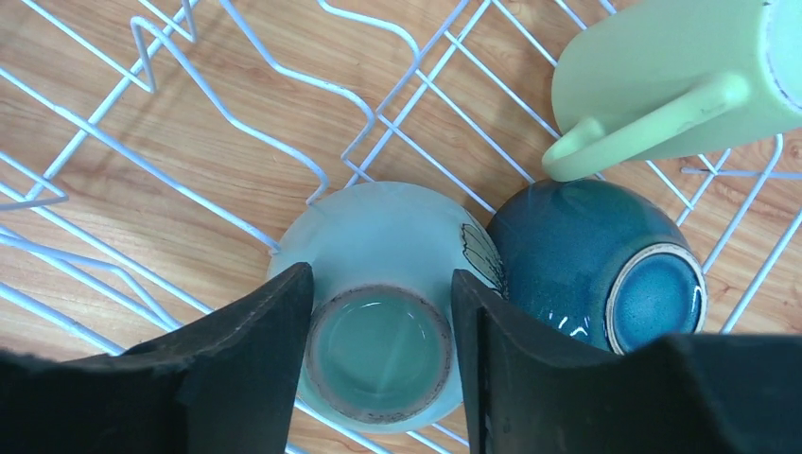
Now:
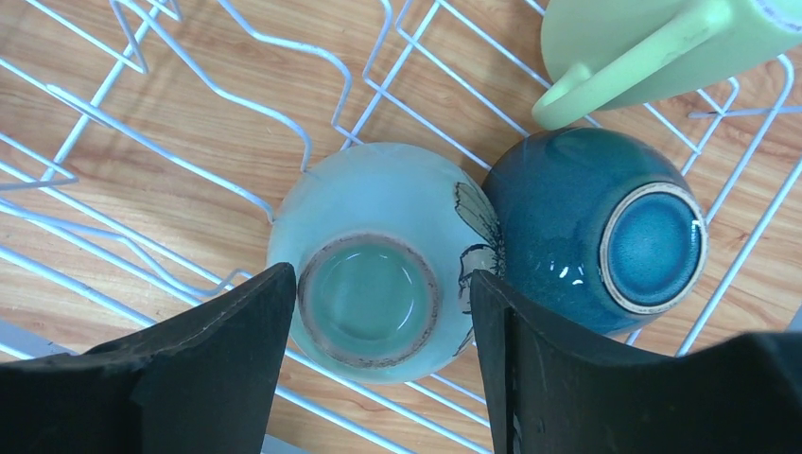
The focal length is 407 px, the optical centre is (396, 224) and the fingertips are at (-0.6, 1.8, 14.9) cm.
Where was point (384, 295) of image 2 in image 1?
[395, 348]
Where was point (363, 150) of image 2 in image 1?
[372, 189]
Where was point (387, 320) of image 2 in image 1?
[398, 374]
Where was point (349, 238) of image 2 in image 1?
[359, 289]
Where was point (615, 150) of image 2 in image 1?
[622, 207]
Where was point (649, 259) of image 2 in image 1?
[651, 318]
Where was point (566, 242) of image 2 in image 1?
[573, 296]
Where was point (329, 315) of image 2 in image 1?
[338, 369]
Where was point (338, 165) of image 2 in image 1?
[346, 202]
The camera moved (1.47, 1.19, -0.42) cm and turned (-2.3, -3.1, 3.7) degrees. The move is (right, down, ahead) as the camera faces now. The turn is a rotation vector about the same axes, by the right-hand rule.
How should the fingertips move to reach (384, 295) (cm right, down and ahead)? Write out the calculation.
Same point in image 1: (395, 348)
Lens distortion: small
Without the rotation = (395, 348) rotated by (2.3, 3.1, -3.7) degrees = (424, 330)
Shift in x = 424 − 384 = 40 px
Pixels from centre = 424 − 396 = 28 px
Depth = (focal length × move right − pixels from centre × move ahead) / shift = (407 × 1.47 − 28 × (-0.42)) / 40 = (598.29 − (-11.76)) / 40 = 610.05 / 40 = 15.3 cm
Right of the camera = (x − centre x) × depth / focal length = (384 − 396) × 15.3 / 407 = -0.5 cm
Down from the camera = (y − centre y) × depth / focal length = (295 − 224) × 15.3 / 407 = 2.7 cm
Offset = (right, down, depth) − fingertips = (-0.5, 2.7, 15.3) − (-0.6, 1.8, 14.9) = (0.1, 0.9, 0.4) cm
Between the fingers? yes
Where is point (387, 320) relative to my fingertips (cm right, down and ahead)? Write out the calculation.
Same point in image 1: (398, 374)
Lens distortion: small
Without the rotation = (398, 374) rotated by (2.3, 3.1, -3.7) degrees = (429, 355)
Shift in x = 429 − 387 = 42 px
Pixels from centre = 429 − 396 = 33 px
Depth = (focal length × move right − pixels from centre × move ahead) / shift = (407 × 1.47 − 33 × (-0.42)) / 42 = (598.29 − (-13.86)) / 42 = 612.15 / 42 = 14.6 cm
Right of the camera = (x − centre x) × depth / focal length = (387 − 396) × 14.6 / 407 = -0.3 cm
Down from the camera = (y − centre y) × depth / focal length = (320 − 224) × 14.6 / 407 = 3.4 cm
Offset = (right, down, depth) − fingertips = (-0.3, 3.4, 14.6) − (-0.6, 1.8, 14.9) = (0.3, 1.6, -0.3) cm
Between the fingers? yes
